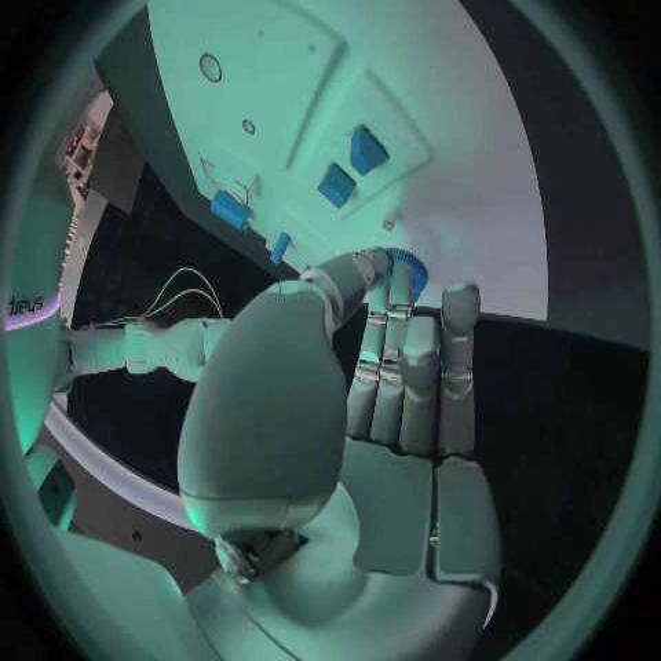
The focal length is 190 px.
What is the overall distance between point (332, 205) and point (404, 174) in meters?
0.083

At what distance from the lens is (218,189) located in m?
0.224

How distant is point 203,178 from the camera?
21.8 cm

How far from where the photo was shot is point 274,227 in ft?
0.887

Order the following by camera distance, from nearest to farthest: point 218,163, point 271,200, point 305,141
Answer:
point 305,141 → point 218,163 → point 271,200

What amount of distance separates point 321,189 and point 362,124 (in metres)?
0.048

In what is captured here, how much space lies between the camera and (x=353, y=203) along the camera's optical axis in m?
0.142

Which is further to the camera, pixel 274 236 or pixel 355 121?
pixel 274 236

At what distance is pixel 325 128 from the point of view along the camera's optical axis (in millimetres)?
95

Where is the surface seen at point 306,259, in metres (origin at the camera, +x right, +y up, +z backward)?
(-0.045, 0.097, -0.310)

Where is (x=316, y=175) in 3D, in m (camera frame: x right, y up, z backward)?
(-0.014, 0.103, -0.136)

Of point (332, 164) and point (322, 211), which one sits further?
point (322, 211)

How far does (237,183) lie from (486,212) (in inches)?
9.02

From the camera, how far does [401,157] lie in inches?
3.40

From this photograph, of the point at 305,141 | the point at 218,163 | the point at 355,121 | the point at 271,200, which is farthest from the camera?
the point at 271,200

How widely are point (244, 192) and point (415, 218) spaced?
0.178 meters

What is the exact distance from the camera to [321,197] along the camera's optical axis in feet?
0.524

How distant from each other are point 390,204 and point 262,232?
0.840 ft

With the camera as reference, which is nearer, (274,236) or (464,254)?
(464,254)

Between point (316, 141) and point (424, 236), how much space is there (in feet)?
0.349

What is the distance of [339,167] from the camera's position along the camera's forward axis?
115 mm

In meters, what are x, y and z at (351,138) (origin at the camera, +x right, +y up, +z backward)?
(0.011, 0.090, -0.087)

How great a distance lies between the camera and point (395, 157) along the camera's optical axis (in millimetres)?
88
